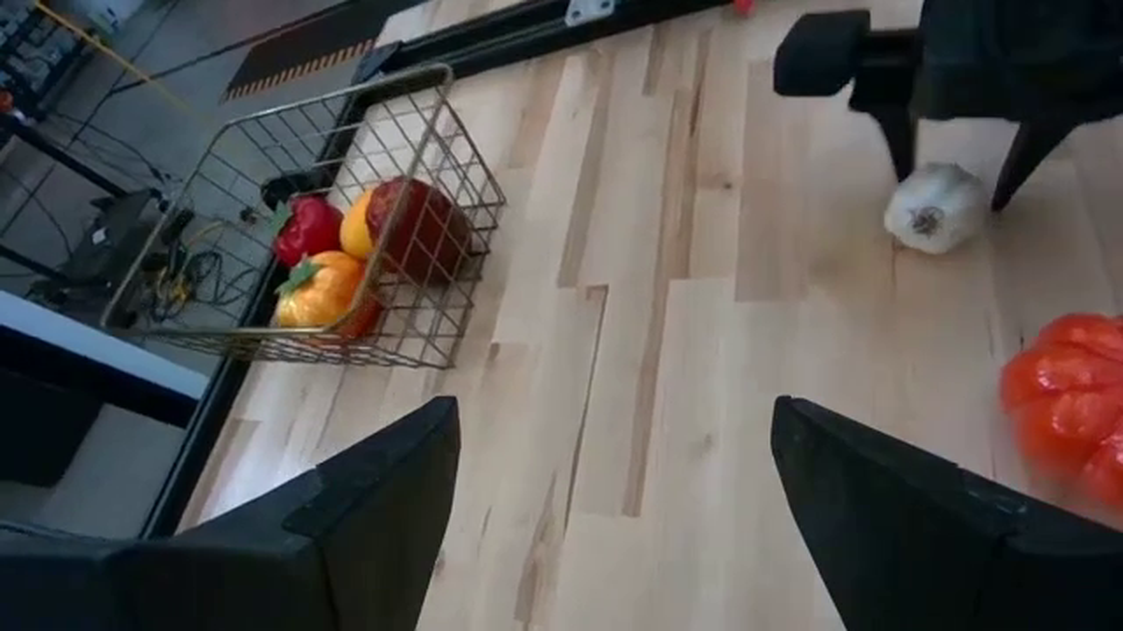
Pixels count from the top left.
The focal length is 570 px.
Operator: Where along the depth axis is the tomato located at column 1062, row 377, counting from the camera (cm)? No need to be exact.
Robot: 22
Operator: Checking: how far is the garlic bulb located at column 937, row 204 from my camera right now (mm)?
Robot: 296
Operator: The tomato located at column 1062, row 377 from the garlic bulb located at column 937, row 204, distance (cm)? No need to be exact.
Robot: 11
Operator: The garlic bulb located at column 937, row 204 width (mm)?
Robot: 48
